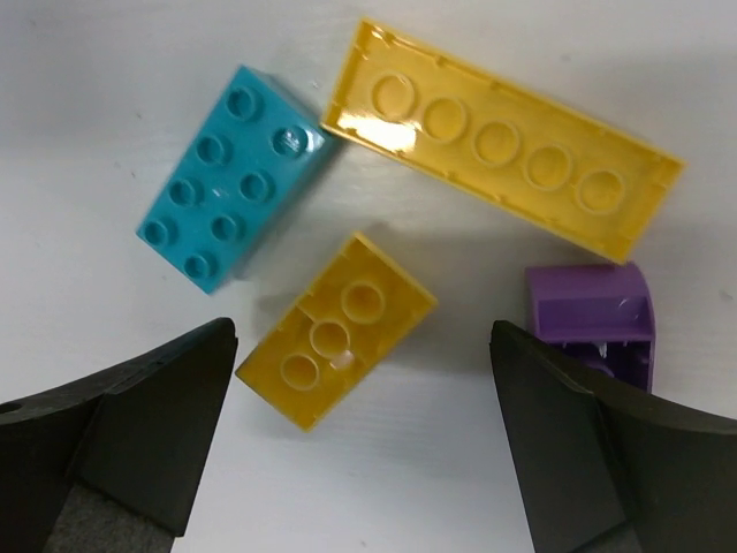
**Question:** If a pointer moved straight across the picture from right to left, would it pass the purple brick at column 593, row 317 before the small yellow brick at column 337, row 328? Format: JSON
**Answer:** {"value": "yes"}

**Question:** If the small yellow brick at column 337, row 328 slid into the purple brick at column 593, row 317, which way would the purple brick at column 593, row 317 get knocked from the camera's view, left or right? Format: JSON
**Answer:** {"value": "right"}

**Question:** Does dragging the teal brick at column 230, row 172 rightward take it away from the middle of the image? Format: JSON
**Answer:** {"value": "no"}

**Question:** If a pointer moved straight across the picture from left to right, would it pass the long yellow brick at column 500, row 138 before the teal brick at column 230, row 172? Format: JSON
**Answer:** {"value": "no"}

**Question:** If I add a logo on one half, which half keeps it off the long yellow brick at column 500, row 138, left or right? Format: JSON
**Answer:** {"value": "left"}

